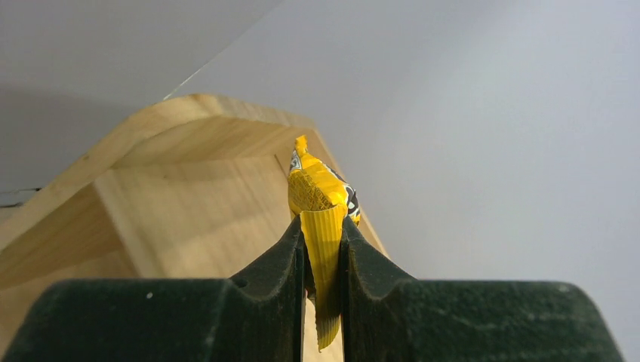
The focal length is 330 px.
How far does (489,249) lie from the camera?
352 mm

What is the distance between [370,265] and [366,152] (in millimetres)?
316

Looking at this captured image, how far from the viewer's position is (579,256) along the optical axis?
0.327 meters

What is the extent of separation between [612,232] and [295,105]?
37.1 cm

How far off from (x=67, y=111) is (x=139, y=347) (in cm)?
51.6

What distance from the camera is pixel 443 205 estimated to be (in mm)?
366

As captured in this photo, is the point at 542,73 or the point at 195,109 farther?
the point at 542,73

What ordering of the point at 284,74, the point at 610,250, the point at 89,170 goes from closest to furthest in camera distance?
the point at 89,170
the point at 610,250
the point at 284,74

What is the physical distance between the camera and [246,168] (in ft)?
0.900

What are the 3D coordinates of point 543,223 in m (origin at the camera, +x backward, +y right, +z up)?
(-0.336, 0.225, -0.039)

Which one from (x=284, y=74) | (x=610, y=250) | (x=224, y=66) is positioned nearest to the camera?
(x=610, y=250)

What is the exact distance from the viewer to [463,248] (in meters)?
0.359

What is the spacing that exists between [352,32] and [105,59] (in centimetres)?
29.4

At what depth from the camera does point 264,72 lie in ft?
1.446

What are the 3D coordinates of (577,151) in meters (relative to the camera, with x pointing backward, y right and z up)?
(-0.325, 0.253, 0.035)

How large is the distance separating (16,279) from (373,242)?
307 mm

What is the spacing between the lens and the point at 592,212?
1.056 feet

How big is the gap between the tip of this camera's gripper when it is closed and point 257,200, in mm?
125

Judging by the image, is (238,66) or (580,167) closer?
(580,167)

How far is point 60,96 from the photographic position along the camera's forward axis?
15.44 inches

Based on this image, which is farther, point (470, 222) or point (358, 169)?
point (358, 169)

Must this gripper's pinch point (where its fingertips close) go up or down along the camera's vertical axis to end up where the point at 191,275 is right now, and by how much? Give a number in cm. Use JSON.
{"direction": "down", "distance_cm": 3.1}

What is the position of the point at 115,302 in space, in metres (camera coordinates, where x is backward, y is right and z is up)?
(-0.033, -0.021, -0.012)

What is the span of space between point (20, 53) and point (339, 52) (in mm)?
333

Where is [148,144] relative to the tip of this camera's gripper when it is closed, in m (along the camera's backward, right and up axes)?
(-0.009, -0.085, 0.036)

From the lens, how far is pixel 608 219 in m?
0.317

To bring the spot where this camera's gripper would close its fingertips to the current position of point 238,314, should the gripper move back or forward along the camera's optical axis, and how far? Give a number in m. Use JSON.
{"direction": "back", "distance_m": 0.109}
